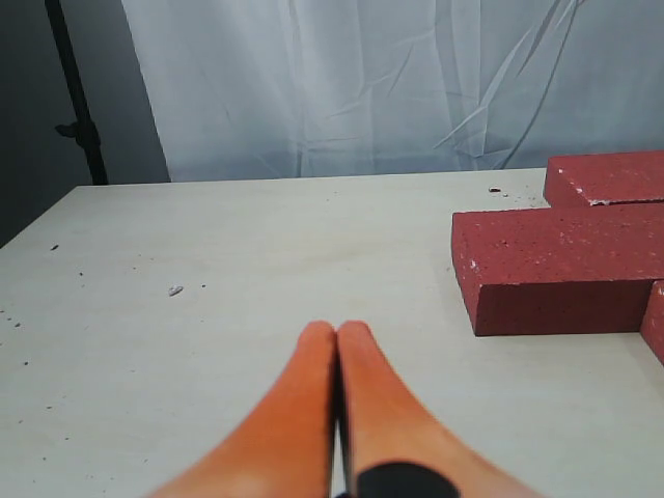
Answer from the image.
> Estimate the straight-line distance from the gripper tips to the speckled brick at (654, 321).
34.8 cm
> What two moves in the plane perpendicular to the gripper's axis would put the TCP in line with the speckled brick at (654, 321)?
right 23.4 cm; down 12.4 cm
